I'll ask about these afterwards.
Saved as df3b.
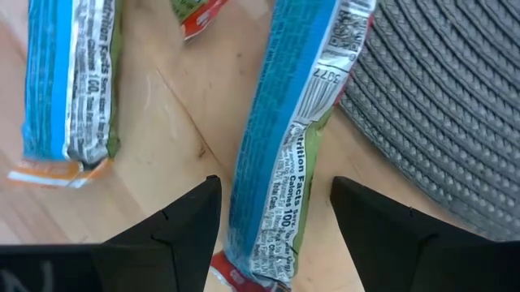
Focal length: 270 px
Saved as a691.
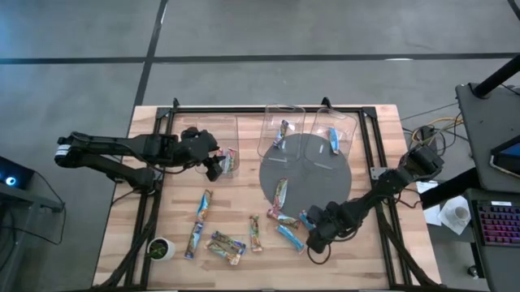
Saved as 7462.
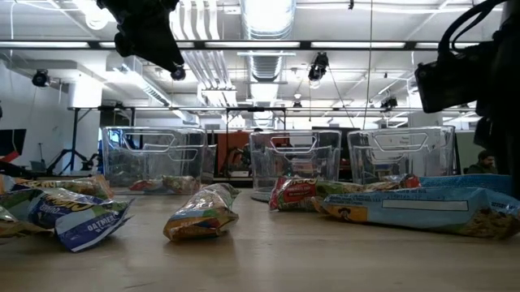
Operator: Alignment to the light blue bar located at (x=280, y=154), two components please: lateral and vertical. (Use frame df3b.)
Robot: 0 cm left, 2 cm up
